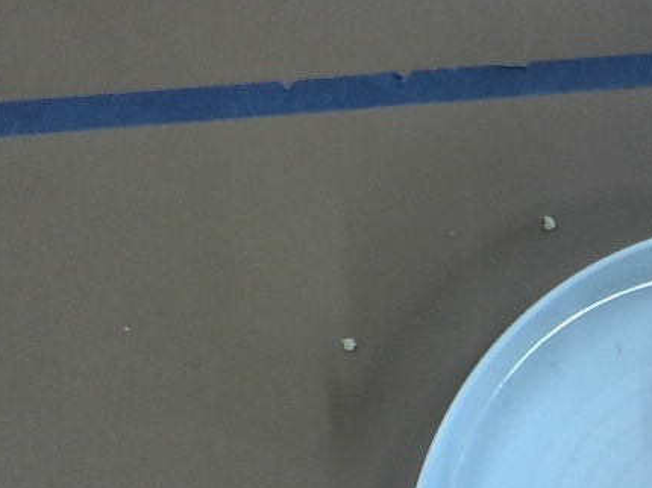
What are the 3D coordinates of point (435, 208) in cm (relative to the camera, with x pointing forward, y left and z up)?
(19.8, -3.1, 1.0)

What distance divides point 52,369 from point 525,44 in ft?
0.52

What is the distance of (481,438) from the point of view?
0.619 feet

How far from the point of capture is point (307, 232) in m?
0.20

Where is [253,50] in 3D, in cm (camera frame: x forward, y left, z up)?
(19.7, 2.0, 5.4)

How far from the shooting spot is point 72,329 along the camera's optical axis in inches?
7.61

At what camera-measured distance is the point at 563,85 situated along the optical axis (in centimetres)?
20.0

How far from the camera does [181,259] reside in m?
0.20

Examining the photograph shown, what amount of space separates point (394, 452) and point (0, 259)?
0.394 ft

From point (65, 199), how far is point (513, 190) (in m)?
0.12

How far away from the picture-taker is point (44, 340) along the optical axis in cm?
19.3

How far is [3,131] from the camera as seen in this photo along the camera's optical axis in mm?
193

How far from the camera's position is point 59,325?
193mm

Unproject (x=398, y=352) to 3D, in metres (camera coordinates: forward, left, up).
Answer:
(0.197, -0.020, -0.030)

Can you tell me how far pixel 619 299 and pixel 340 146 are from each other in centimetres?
8.7

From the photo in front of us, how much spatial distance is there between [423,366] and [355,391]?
0.02 meters

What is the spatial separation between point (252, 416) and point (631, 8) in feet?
0.52

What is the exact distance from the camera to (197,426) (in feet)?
0.64
